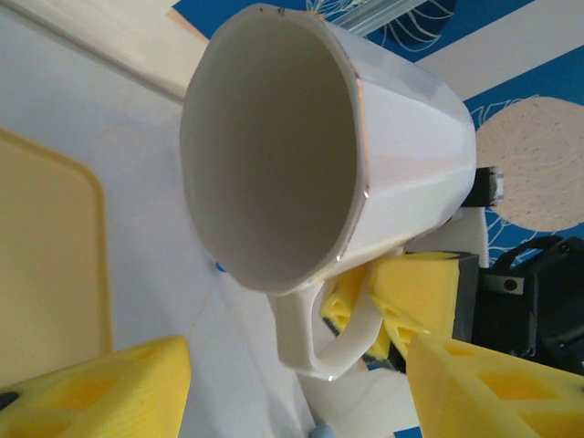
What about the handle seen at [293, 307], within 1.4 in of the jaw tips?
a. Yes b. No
a
